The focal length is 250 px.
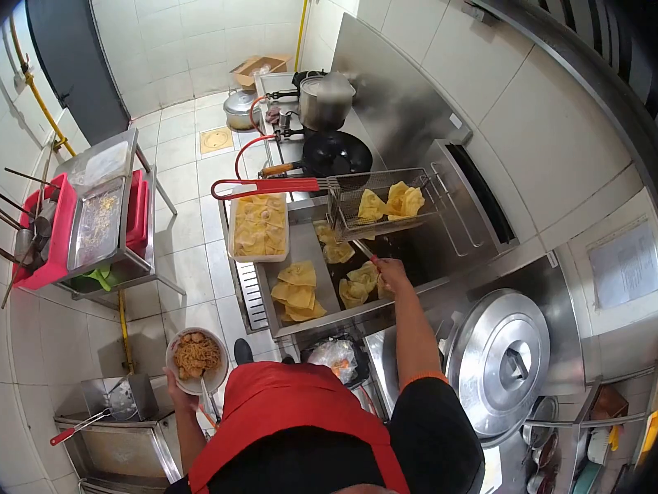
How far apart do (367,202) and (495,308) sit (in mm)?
517

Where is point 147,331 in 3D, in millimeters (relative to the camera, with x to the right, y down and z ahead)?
(-1204, 557, 1290)

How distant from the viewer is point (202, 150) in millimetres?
1970

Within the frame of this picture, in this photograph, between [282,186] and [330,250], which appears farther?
[330,250]

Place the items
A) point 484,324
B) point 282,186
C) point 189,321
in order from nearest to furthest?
point 282,186 → point 484,324 → point 189,321

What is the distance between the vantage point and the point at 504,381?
54.0 centimetres

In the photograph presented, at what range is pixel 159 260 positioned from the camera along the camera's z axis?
1537mm

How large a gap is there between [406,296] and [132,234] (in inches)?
42.92

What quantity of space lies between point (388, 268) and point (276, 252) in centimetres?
31.4

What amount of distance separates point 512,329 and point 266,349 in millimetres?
1327

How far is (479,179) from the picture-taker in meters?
0.657

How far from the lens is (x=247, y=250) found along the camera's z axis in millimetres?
661

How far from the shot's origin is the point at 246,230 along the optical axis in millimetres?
691

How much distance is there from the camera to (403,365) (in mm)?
473

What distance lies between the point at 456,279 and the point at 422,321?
1.196 ft

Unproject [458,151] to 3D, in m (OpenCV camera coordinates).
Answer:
(0.420, -0.309, 0.697)

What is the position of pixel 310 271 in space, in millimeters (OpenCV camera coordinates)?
(-57, 75, 780)

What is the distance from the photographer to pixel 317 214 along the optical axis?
942 millimetres

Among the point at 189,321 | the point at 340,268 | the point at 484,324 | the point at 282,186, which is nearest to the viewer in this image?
the point at 282,186

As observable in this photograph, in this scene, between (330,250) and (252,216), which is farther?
(330,250)

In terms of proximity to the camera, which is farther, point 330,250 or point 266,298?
point 330,250

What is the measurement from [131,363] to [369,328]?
5.296ft

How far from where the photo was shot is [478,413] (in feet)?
1.674
